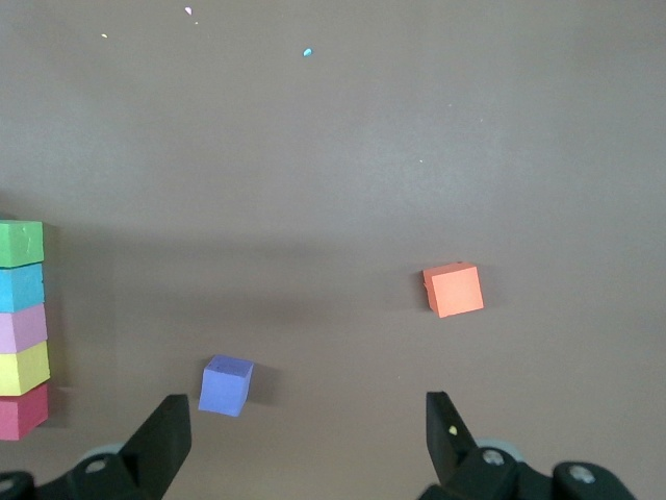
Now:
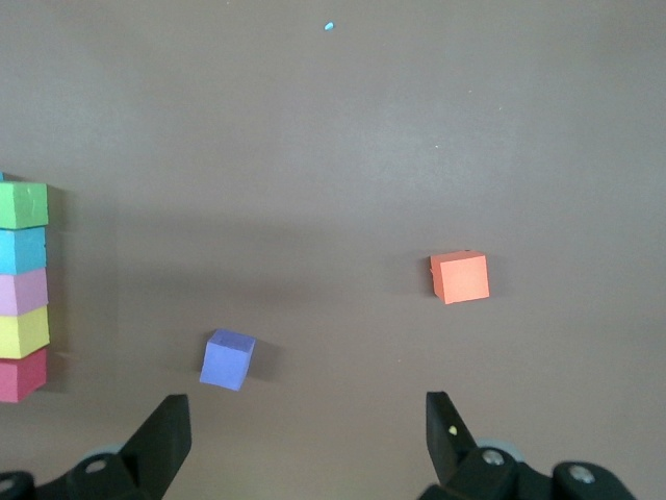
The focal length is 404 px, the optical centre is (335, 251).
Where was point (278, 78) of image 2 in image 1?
[261, 105]
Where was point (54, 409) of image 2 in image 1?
[57, 445]
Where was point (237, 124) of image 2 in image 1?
[224, 152]
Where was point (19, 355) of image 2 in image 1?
[19, 392]
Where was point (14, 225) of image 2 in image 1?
[10, 263]
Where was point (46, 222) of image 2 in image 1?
[42, 258]
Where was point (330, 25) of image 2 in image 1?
[308, 51]
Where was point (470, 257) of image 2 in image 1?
[462, 269]
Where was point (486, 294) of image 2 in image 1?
[480, 305]
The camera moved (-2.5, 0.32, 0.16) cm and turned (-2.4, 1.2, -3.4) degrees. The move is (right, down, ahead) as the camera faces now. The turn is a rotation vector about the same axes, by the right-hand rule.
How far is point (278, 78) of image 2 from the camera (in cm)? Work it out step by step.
In image 1: (261, 105)
Lens distortion: small
Without the rotation = (261, 105) rotated by (2.4, -1.2, 3.4) degrees = (260, 80)
Disparity in x = 260 - 278 = -18 px
Pixels from centre = 260 - 335 = -75 px
Depth = (focal length · move right - pixels from centre · move ahead) / disparity = (404 · (-2.5) - (-75) · 0.16) / (-18) = (-1010 - (-12)) / (-18) = -998 / (-18) = 55.4 cm
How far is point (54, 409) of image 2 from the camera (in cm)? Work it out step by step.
In image 1: (57, 445)
Lens distortion: small
Without the rotation = (57, 445) rotated by (2.4, -1.2, 3.4) degrees = (39, 410)
Disparity in x = 39 - 54 = -15 px
Pixels from centre = 39 - 335 = -296 px
Depth = (focal length · move right - pixels from centre · move ahead) / disparity = (404 · (-2.5) - (-296) · 0.16) / (-15) = (-1010 - (-47.36)) / (-15) = -962.64 / (-15) = 64.2 cm
